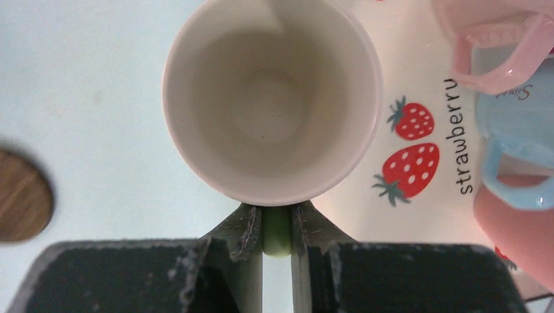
Which of the light blue cup near (516, 120) and the pale green cup near (271, 98) is the camera farther from?
Answer:
the light blue cup
What's the depth to the point at (156, 16) (inches)? No need to be exact. Don't use digits.
Answer:
eight inches
Which is closer: the point at (93, 90), the point at (317, 192)?
Answer:
the point at (317, 192)
Out of the point at (282, 27) and the point at (100, 63), which one is the farther away?
Answer:
the point at (100, 63)
How far is the point at (156, 16) from the light blue cup near (516, 120) (inches)? No need to be exact. Don't use digits.
Answer:
eleven inches
Estimate depth: the point at (507, 141). (Unit: inches) No need to be exact. Don't use digits.
Answer:
eight inches
Tell me the distance from the viewpoint to the point at (27, 156). (Unit: inches) No need to be exact. Don't use digits.
Answer:
nine inches
how far away is the point at (100, 63) from the pale green cup near (271, 98)
(Unit: inches) No need to be exact. Don't use digits.
Answer:
seven inches
